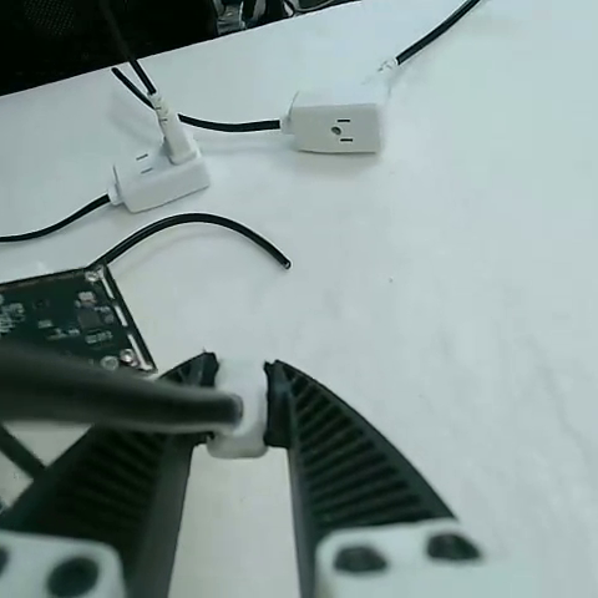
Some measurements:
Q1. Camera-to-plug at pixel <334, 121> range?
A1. 0.268 metres

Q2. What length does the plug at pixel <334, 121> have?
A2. 0.047 metres

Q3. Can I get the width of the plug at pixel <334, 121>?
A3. 0.029 metres

